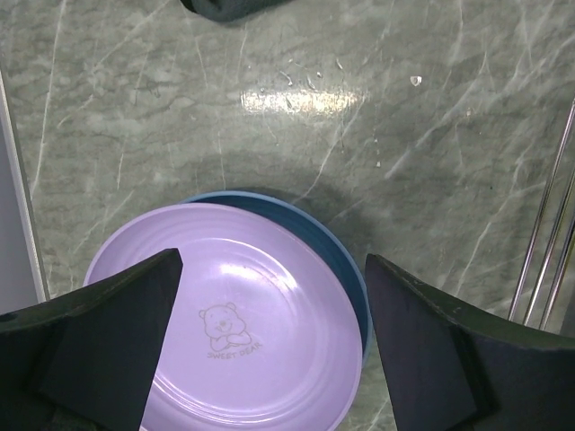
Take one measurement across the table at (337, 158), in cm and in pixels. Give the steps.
True span ≈ 41.6 cm
Edges: (22, 158), (554, 158)
Span in pixels = 554 − 22 = 532 px
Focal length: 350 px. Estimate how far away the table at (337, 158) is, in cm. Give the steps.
Depth = focal length × true span / span in pixels = 350 × 41.6 / 532 = 27.4 cm
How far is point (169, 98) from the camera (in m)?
0.27
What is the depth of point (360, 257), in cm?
27.0
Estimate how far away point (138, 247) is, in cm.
24.7
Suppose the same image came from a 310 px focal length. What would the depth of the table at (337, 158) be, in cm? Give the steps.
Depth = focal length × true span / span in pixels = 310 × 41.6 / 532 = 24.2 cm
